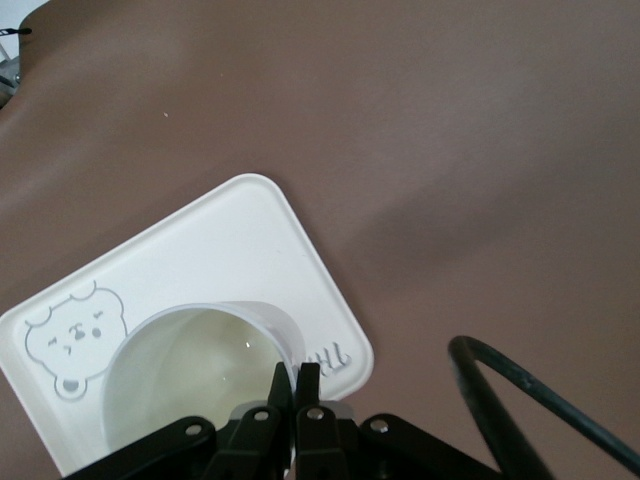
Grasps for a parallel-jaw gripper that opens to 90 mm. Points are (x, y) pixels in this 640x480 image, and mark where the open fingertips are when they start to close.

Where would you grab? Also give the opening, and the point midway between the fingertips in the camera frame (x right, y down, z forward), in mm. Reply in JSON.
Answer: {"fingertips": [[535, 415], [560, 382]], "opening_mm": 36, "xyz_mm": [199, 139, 338]}

